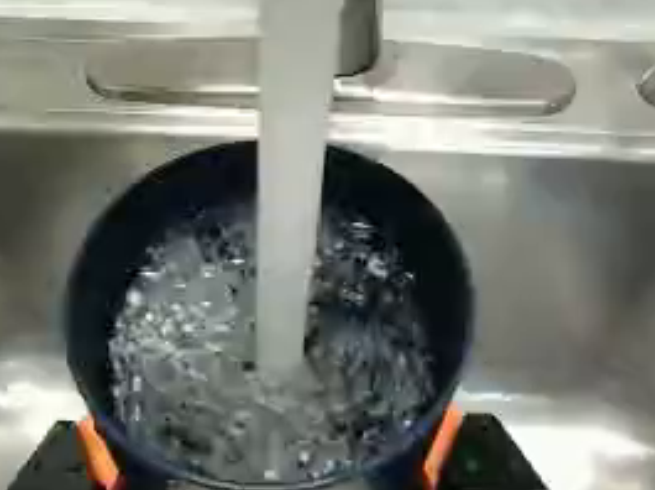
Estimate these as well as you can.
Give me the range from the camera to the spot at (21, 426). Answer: 37.9 cm
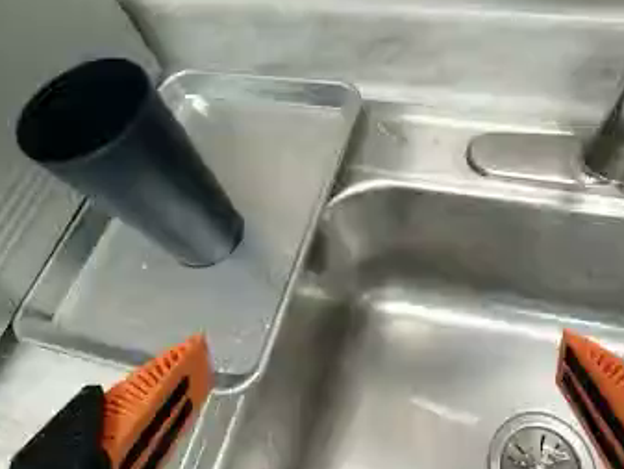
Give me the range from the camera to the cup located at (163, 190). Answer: 32.7 cm
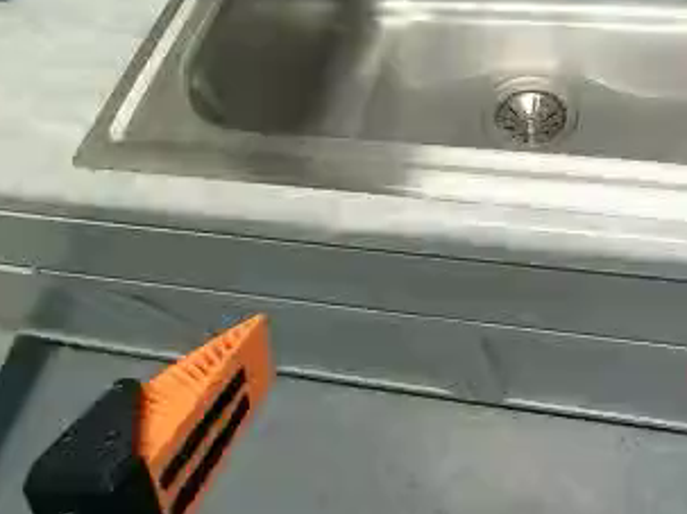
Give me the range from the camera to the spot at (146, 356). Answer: 131.0 cm
